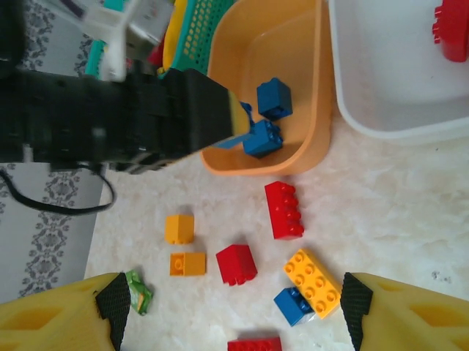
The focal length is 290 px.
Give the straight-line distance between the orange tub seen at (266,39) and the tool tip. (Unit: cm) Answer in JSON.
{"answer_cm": 40.9}
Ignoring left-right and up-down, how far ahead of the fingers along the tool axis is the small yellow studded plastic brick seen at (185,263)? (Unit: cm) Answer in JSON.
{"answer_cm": 22.9}
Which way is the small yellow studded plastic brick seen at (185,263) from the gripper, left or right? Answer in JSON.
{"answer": "left"}
